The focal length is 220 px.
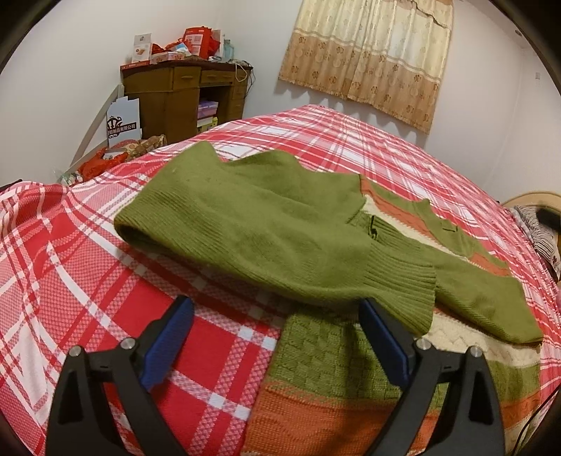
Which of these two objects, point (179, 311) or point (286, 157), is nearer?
point (179, 311)

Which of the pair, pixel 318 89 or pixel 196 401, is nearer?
pixel 196 401

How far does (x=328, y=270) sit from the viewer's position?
0.123 meters

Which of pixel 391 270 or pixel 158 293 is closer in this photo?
pixel 158 293

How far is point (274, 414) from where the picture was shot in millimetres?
70

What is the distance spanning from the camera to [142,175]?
0.183m

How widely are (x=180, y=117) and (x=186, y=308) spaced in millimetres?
1495

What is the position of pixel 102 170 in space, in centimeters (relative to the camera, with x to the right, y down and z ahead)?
(-104.7, -41.9, 95.1)

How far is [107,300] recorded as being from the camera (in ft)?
0.303

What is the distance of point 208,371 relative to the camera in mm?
84

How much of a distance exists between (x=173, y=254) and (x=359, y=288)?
4.57 inches

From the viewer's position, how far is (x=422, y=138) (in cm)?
148.9

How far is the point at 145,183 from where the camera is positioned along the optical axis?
177 mm

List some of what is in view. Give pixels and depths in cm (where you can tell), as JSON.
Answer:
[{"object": "sweater", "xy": [266, 227], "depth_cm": 12.8}, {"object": "plaid bed", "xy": [87, 266]}]

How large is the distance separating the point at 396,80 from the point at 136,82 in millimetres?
2051

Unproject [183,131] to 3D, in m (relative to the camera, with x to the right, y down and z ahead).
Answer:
(-0.633, -0.757, 1.280)

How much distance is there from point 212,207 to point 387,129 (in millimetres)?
2097

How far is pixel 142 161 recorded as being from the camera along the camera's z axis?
0.226m
